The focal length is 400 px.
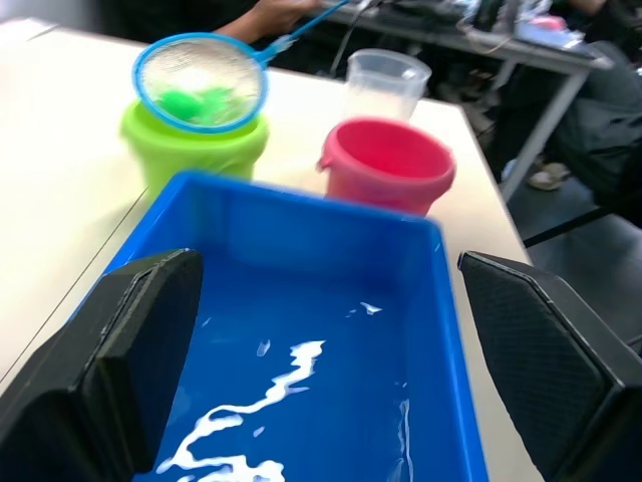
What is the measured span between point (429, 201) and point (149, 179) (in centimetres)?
22.7

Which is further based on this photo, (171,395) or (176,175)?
(176,175)

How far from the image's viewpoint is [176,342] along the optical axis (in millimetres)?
79

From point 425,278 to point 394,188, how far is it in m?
0.076

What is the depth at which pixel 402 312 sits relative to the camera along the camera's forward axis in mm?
288

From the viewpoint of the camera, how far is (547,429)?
6.5 centimetres

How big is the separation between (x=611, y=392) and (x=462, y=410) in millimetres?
139

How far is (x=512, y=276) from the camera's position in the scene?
0.077m

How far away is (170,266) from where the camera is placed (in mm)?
77

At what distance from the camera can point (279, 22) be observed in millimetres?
837

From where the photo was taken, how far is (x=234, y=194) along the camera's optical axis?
0.271 m

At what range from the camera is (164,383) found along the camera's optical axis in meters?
0.073

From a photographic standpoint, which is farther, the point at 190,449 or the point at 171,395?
the point at 190,449

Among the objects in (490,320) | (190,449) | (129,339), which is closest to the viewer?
(129,339)

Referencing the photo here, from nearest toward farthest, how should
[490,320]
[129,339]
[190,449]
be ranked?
[129,339]
[490,320]
[190,449]

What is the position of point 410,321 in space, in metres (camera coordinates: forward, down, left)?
(0.270, 0.058, -0.063)

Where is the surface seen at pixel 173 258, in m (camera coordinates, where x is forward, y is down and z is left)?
(0.082, 0.004, 0.030)

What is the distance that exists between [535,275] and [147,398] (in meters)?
0.074

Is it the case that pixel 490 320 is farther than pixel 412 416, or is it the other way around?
pixel 412 416

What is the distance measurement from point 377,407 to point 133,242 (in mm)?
174

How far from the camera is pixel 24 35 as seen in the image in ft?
2.067

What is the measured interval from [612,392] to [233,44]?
1.000 ft

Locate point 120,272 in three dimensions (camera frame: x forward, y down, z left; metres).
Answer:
(0.074, 0.007, 0.037)
